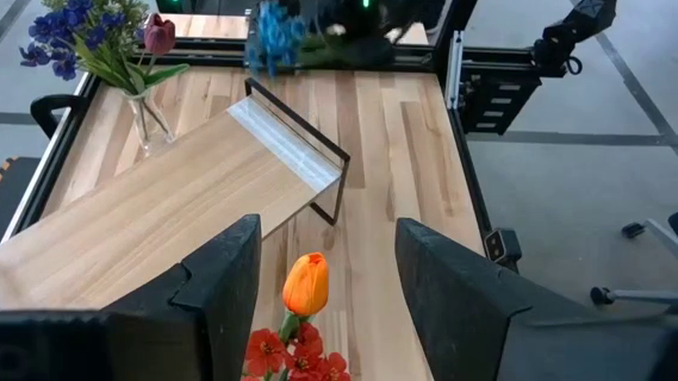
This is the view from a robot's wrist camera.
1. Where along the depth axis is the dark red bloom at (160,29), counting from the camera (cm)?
about 43.3cm
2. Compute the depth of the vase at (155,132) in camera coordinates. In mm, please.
about 722mm
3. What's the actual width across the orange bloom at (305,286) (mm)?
about 31mm
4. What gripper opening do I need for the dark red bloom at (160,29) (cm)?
about 3.3cm
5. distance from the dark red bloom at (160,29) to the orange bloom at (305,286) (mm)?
about 332mm
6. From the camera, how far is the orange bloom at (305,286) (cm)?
about 27.0cm
